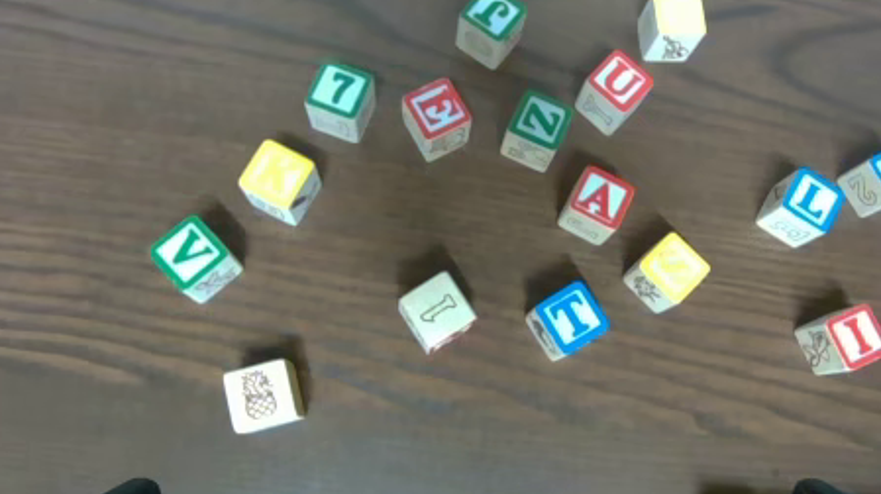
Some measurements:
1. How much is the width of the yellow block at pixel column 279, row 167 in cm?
3.1 cm
